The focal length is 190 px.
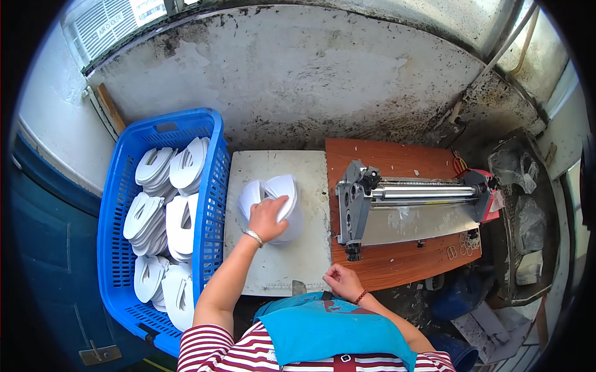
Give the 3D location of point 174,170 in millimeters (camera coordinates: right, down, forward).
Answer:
(-485, -43, 595)

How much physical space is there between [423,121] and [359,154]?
427mm

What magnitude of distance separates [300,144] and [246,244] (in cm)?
68.4

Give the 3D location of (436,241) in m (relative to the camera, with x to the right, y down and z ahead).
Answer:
(0.559, 0.252, 0.636)

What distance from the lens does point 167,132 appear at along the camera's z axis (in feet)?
2.06

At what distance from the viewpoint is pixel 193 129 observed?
61.7 centimetres

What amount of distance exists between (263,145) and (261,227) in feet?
2.06

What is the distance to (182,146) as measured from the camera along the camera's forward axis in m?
0.70

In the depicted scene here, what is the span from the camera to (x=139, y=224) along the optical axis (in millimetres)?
536

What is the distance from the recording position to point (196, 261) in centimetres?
38.9

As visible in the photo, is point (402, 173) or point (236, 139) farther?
point (236, 139)

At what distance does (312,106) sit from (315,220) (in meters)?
0.45

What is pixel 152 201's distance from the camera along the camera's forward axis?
0.59 metres

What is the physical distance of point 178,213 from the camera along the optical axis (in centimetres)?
53.8

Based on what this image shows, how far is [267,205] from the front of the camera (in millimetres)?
477

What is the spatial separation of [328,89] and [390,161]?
396mm

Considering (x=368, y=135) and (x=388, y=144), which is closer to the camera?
(x=388, y=144)

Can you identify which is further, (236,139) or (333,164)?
(236,139)

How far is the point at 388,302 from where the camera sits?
116.4 centimetres

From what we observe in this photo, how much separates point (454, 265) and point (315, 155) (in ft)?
2.66

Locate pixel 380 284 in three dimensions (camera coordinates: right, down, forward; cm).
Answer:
(27.0, 36.3, 56.9)
